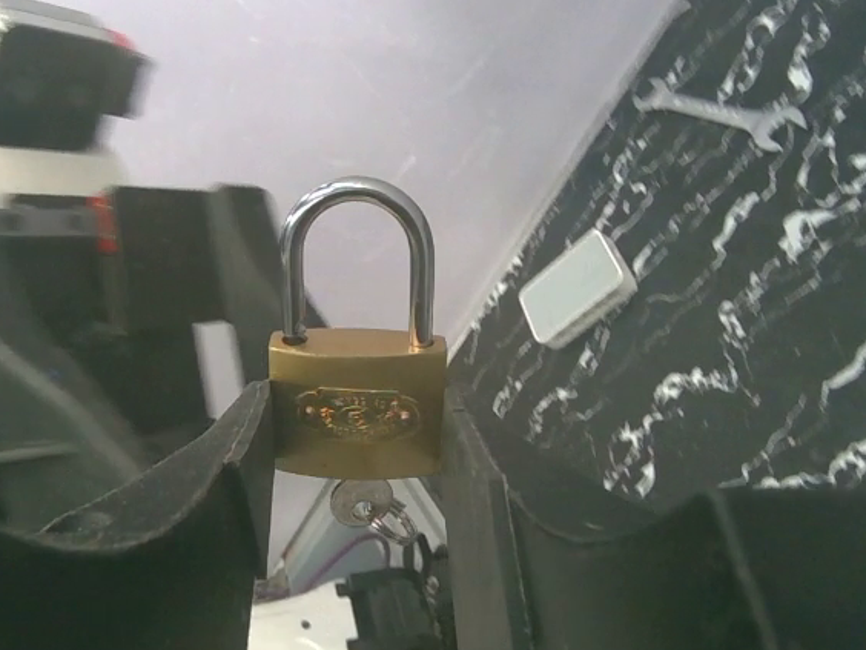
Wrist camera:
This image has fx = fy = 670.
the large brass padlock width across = 1.2 inches
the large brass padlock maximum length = 2.4 inches
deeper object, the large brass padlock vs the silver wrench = the silver wrench
